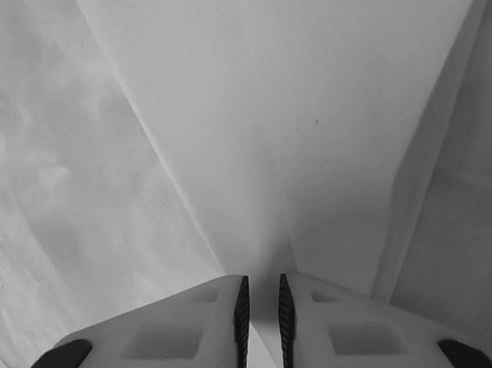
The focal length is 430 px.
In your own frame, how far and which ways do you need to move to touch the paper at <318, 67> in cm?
0.9 right / 5.0 up / 0.8 forward

